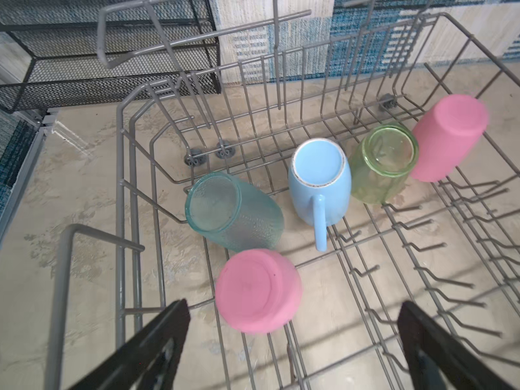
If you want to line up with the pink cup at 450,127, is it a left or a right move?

right

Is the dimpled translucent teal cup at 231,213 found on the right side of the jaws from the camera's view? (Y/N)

N

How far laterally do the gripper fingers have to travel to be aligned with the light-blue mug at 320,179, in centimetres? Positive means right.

3.2

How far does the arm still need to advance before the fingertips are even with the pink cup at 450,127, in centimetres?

19.5

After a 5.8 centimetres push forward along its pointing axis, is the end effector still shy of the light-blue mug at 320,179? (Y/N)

Y

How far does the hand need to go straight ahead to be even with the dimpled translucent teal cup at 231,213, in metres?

0.107

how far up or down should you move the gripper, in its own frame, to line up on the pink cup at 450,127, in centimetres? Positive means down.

-3.3

